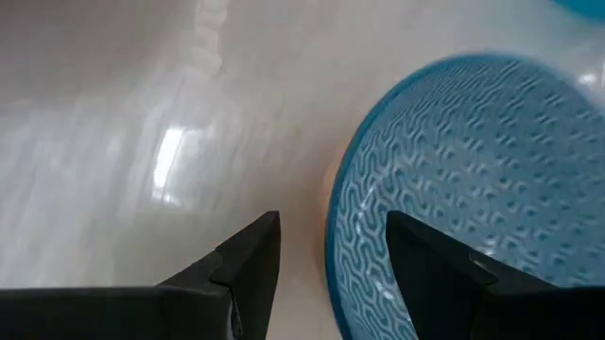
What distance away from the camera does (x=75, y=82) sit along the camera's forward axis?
0.302 ft

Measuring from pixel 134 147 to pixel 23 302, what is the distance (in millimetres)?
66

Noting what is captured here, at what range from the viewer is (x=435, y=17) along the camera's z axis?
0.443 feet

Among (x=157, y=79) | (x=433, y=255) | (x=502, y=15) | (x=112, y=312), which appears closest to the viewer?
(x=112, y=312)

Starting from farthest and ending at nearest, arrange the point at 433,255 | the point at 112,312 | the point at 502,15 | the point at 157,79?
the point at 502,15, the point at 157,79, the point at 433,255, the point at 112,312

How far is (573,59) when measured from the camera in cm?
16.0

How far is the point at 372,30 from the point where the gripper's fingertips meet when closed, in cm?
8.1

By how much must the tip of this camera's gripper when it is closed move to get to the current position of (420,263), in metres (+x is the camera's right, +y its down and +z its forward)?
(0.020, 0.005, -0.028)

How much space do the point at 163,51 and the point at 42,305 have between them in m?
0.087

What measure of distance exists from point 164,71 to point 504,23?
15.8cm

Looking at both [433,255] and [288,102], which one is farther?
[288,102]

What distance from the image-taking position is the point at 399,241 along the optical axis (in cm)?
9.4

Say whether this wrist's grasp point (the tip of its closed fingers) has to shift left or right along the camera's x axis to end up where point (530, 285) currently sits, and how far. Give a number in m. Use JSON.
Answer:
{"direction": "right", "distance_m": 0.033}

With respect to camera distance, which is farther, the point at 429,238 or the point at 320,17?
the point at 320,17

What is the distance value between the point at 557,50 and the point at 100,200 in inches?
8.47

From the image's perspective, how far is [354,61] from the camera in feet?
0.394

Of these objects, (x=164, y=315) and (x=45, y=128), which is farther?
(x=45, y=128)

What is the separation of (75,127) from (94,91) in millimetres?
12

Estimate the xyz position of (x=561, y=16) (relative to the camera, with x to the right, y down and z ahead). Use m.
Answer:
(0.137, -0.084, 0.162)

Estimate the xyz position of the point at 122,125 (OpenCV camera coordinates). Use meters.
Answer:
(-0.057, -0.015, 0.094)

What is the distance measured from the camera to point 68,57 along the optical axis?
9.3 centimetres

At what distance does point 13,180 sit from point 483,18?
0.191m

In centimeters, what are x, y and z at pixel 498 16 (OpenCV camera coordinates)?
(9.3, -7.6, 14.6)

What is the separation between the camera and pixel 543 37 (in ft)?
0.510

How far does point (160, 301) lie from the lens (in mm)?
36

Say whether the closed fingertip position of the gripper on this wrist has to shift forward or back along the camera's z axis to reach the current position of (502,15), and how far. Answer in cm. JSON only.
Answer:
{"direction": "forward", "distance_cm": 3.8}

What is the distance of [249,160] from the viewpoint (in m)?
0.104
